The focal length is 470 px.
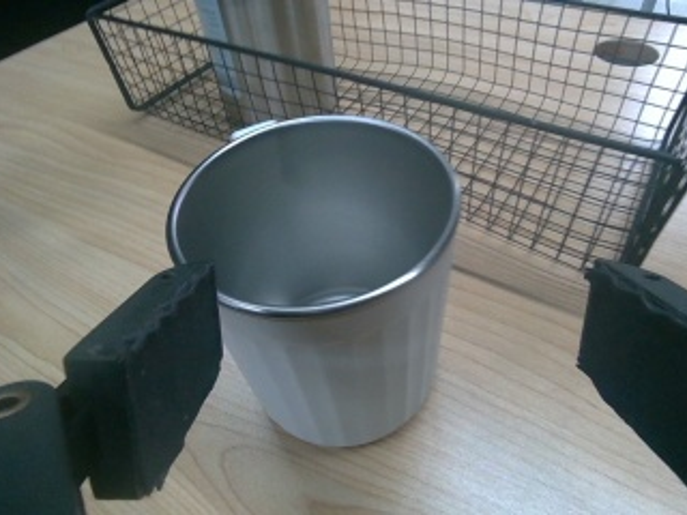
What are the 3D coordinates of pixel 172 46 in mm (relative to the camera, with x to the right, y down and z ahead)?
(-171, -213, 473)

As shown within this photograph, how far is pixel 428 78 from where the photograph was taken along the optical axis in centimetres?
38.2

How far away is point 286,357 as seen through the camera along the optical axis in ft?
0.422

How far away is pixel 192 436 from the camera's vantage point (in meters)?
0.199

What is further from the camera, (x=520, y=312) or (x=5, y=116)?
(x=5, y=116)

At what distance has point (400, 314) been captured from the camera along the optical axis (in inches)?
4.83

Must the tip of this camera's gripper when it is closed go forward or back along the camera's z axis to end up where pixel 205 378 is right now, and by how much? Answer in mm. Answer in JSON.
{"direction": "back", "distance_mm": 27}

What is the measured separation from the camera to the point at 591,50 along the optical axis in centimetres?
39.2

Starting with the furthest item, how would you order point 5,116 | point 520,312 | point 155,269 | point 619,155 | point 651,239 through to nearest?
1. point 5,116
2. point 619,155
3. point 155,269
4. point 520,312
5. point 651,239

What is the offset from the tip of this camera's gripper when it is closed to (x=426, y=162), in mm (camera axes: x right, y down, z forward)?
(15, -38, 42)

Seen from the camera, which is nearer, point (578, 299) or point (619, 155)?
point (578, 299)

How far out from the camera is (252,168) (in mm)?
171

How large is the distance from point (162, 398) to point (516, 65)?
39.7 centimetres

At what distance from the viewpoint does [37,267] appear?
27.9 centimetres

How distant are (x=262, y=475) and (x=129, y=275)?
0.142 meters

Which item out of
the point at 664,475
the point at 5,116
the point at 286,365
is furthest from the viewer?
the point at 5,116

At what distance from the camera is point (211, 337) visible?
3.43 inches

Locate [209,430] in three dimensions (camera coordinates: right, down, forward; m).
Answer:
(-0.057, 0.074, 0.200)

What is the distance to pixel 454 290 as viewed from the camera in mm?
236

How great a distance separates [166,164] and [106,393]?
0.989 ft

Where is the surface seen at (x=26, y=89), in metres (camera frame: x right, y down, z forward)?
(-0.294, -0.157, 0.440)

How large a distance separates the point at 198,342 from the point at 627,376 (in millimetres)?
74

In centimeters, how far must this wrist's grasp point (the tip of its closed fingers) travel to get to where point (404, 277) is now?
0.4

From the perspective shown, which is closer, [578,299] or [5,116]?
[578,299]

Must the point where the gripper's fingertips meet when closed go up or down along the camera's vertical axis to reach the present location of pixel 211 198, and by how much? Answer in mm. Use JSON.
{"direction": "up", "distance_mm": 27}

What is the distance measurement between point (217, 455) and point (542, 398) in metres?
0.137
